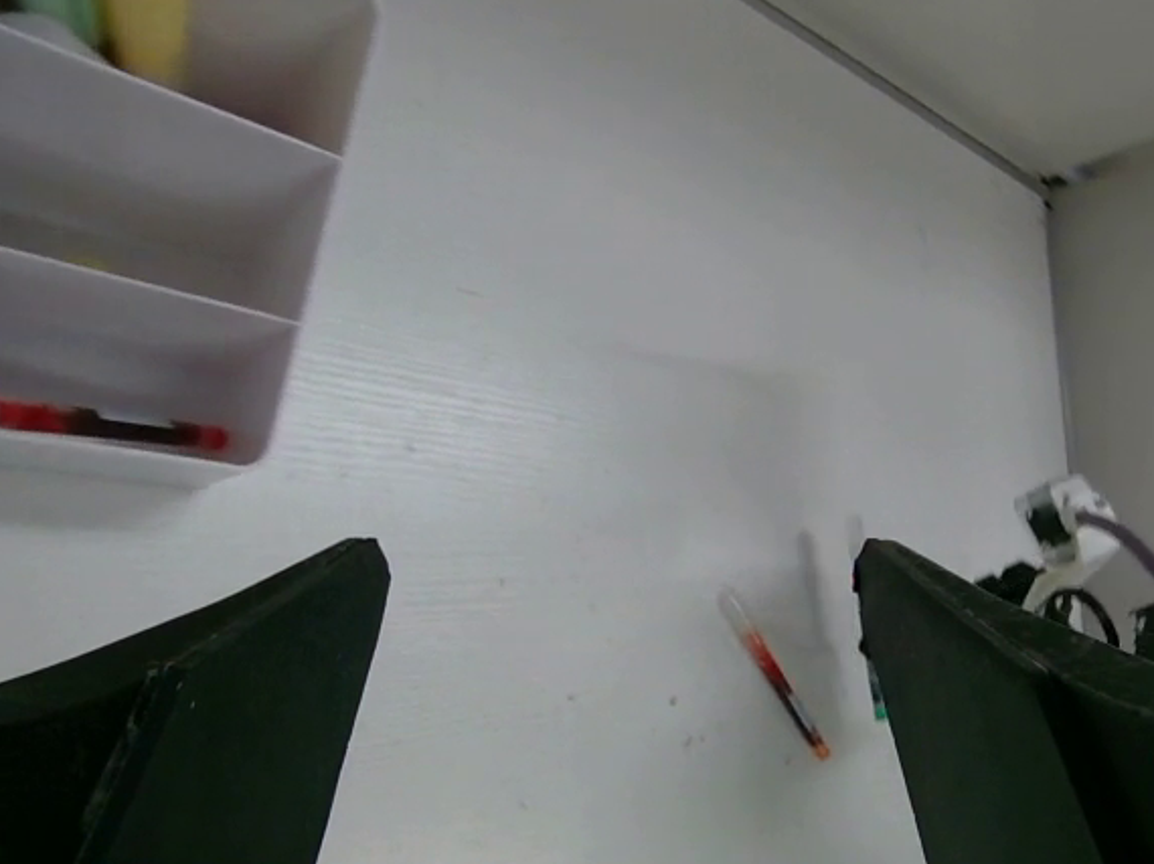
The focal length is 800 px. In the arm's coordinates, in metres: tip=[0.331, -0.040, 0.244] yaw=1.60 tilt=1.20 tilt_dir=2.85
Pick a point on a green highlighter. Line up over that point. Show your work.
Green highlighter: pixel (71, 7)
Going straight down, the gripper lands at: (284, 595)
Gap right in the image ≈ -0.096 m
Gap up in the image ≈ 0.160 m
Image right, in the arm's axes = (cos(yaw), sin(yaw)) = (cos(1.60), sin(1.60)) = (-0.029, 1.000)
Image up, in the arm's axes = (-sin(yaw), cos(yaw)) = (-1.000, -0.029)
Move = gap right × image right + gap up × image up = -0.096 × (-0.029, 1.000) + 0.160 × (-1.000, -0.029) = (-0.157, -0.101) m
Target = tip + move = (0.331, -0.040) + (-0.157, -0.101) = (0.174, -0.141) m
Length of the move = √((-0.157)² + (-0.101)²) = 0.187 m
Lined up already (within 0.02 m)? 0.187 ≥ 0.02, so no
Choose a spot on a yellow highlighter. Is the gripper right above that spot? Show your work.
Yellow highlighter: pixel (148, 17)
Going straight down, the gripper lands at: (284, 595)
Gap right in the image ≈ -0.079 m
Gap up in the image ≈ 0.162 m
Image right, in the arm's axes = (cos(yaw), sin(yaw)) = (cos(1.60), sin(1.60)) = (-0.029, 1.000)
Image up, in the arm's axes = (-sin(yaw), cos(yaw)) = (-1.000, -0.029)
Move = gap right × image right + gap up × image up = -0.079 × (-0.029, 1.000) + 0.162 × (-1.000, -0.029) = (-0.160, -0.084) m
Target = tip + move = (0.331, -0.040) + (-0.160, -0.084) = (0.171, -0.124) m
Length of the move = √((-0.160)² + (-0.084)²) = 0.181 m
Lined up (within 0.02 m)? 0.181 ≥ 0.02, so no
